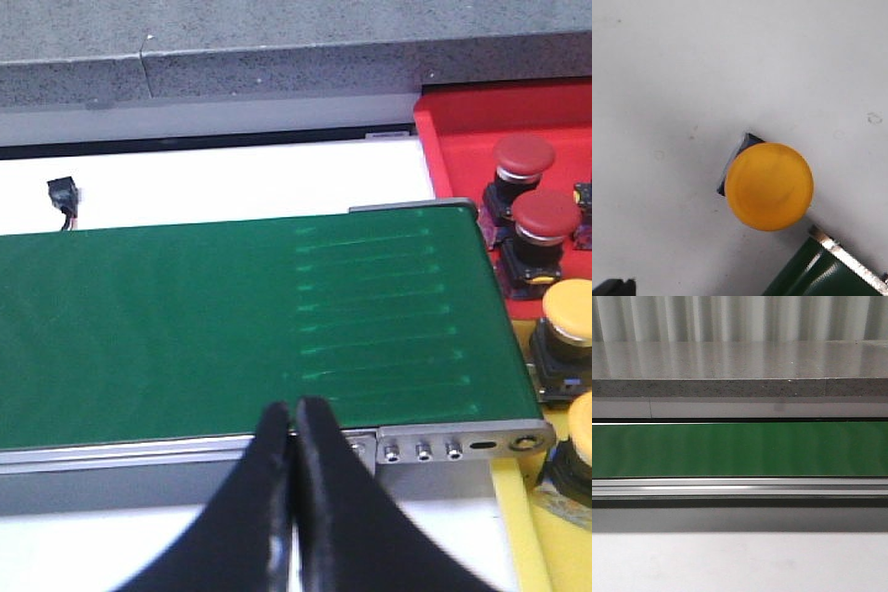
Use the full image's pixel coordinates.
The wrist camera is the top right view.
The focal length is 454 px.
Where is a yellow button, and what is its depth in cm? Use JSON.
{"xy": [768, 185], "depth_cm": 19.2}
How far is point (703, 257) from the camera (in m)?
0.269
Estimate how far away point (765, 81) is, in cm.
25.8
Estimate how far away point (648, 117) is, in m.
0.251
